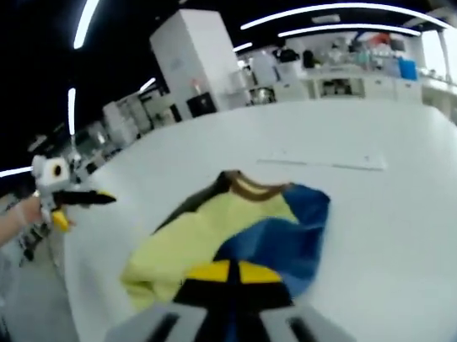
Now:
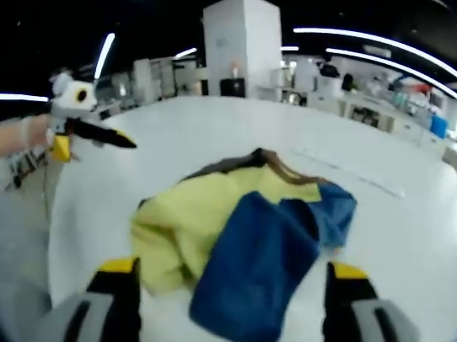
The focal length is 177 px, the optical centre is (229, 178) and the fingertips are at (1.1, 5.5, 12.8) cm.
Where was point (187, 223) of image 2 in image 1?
[163, 273]
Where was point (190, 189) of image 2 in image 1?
[162, 240]
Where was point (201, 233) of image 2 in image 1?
[175, 280]
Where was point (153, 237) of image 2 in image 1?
[142, 290]
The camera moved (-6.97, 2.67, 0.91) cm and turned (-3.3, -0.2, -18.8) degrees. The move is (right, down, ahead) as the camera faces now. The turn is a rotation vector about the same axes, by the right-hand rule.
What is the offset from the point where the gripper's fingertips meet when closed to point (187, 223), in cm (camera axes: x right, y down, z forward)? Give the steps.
Same point in image 1: (163, 273)
Lens distortion: too large to triangulate
Estimated depth ≈ 17.9 cm
Right of the camera ≈ -4.4 cm
Down from the camera ≈ 4.8 cm
Offset = (right, down, depth) − fingertips = (-4.4, 4.8, 17.9) − (1.1, 5.5, 12.8) = (-5.5, -0.7, 5.1) cm
Is that point where the fingertips would close? no
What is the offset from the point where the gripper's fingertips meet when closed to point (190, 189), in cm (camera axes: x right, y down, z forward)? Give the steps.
Same point in image 1: (162, 240)
Lens distortion: too large to triangulate
Estimated depth ≈ 23.3 cm
Right of the camera ≈ -5.3 cm
Down from the camera ≈ 1.5 cm
Offset = (right, down, depth) − fingertips = (-5.3, 1.5, 23.3) − (1.1, 5.5, 12.8) = (-6.4, -4.0, 10.5) cm
Is that point where the fingertips would close? no
